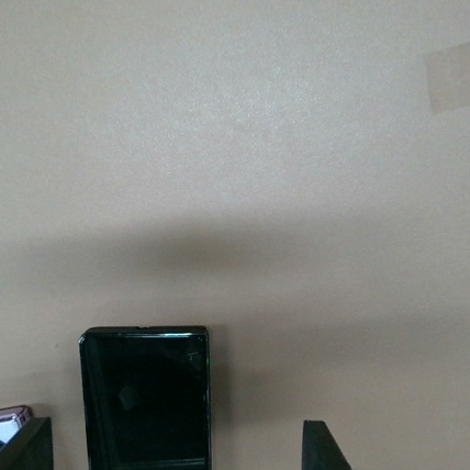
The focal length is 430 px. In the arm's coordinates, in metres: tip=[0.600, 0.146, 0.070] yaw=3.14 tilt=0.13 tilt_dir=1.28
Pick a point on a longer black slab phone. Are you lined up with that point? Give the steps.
Longer black slab phone: at (144, 373)
Spot straight below the gripper: (190, 357)
Offset right in the image: about -0.026 m
Offset up in the image: about -0.009 m
Image right, in the arm's axes = (cos(yaw), sin(yaw)) = (cos(3.14), sin(3.14)) = (-1.000, 0.002)
Image up, in the arm's axes = (-sin(yaw), cos(yaw)) = (-0.002, -1.000)
Move = offset right * image right + offset up * image up = -0.026 * (-1.000, 0.002) + (-0.009) * (-0.002, -1.000) = (0.026, 0.009) m
New position = tip + move = (0.600, 0.146) + (0.026, 0.009) = (0.626, 0.155) m
Distance to move = sqrt(0.026^2 + 0.009^2) = 0.028 m
Lined up (within 0.02 m)? 0.028 >= 0.02, so no
